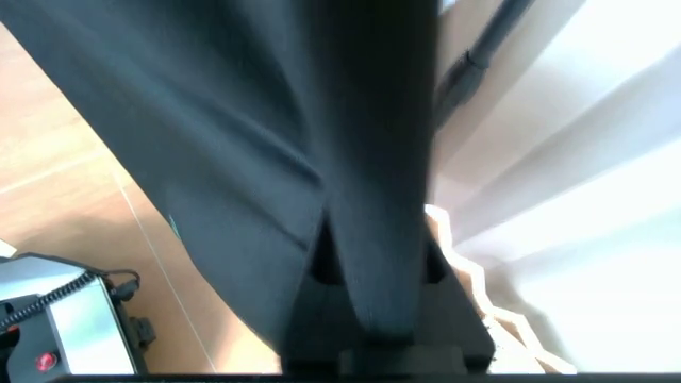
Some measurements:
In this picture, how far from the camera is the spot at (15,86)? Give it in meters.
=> 1.106 m, roughly.
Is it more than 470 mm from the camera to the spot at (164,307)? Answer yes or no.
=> Yes.
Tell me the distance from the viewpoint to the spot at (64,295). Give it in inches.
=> It's 26.8 in away.
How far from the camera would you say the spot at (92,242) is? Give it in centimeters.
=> Approximately 96.1 cm.
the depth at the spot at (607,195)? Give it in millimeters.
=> The spot at (607,195) sits about 636 mm away.
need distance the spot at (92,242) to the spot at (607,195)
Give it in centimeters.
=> 126.4 cm
